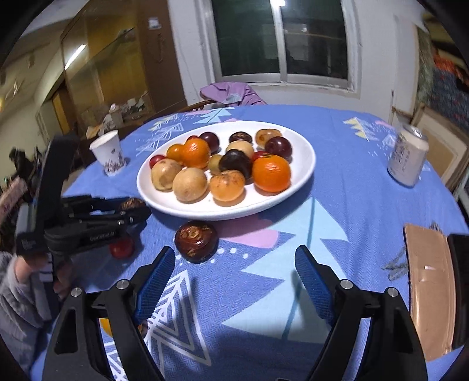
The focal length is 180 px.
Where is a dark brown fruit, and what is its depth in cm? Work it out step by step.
Position in the image: (196, 240)
Edge pixels: (182, 255), (212, 225)
Size in pixels = √((212 - 182)² + (255 - 225)²) = 42 px
Physical size ≈ 4.0 cm
Depth = focal length × physical size / size in pixels = 180 × 4.0 / 42 = 17.1 cm
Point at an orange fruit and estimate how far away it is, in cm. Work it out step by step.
Position in the image: (271, 170)
Edge pixels: (252, 171), (290, 175)
Size in pixels = √((290 - 252)² + (175 - 171)²) = 38 px
Physical size ≈ 4.3 cm
Depth = focal length × physical size / size in pixels = 180 × 4.3 / 38 = 20.4 cm
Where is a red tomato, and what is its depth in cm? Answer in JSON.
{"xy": [121, 249], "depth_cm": 16.2}
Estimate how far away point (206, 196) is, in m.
0.219
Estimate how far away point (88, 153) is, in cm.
123.0
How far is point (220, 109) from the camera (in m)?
0.527
